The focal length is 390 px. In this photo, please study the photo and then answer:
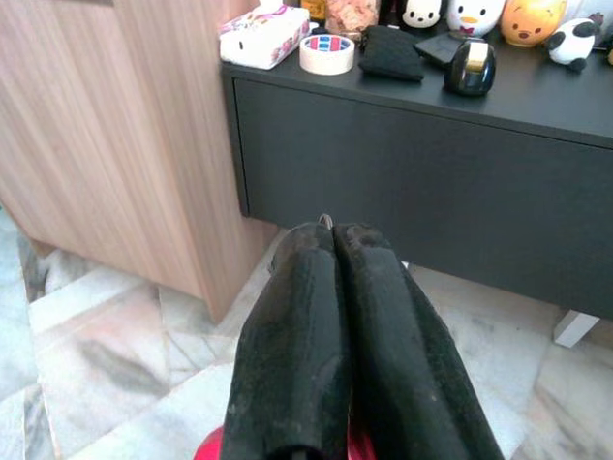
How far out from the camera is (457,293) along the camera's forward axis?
1021 mm

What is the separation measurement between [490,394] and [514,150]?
547 mm

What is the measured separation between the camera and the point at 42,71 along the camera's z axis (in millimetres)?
579

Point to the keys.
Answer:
(326,221)

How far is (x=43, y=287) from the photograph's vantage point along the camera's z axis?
1019mm

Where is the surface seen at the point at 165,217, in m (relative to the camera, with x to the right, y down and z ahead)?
(-0.260, -0.023, 0.720)

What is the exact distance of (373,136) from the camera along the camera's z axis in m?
0.638

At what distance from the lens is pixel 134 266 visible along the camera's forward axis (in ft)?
2.973

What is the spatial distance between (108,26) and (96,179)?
32.2 cm

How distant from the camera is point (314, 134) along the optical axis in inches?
26.63

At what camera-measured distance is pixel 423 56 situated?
674 millimetres

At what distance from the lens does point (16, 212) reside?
94.5 cm

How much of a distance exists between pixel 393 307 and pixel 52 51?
658mm

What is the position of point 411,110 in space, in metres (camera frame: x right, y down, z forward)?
(0.157, -0.179, 0.587)

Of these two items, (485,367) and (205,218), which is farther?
(485,367)

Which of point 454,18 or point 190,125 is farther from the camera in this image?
point 454,18

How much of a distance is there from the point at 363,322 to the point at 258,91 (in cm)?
65.1

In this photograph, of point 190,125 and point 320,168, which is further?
point 320,168
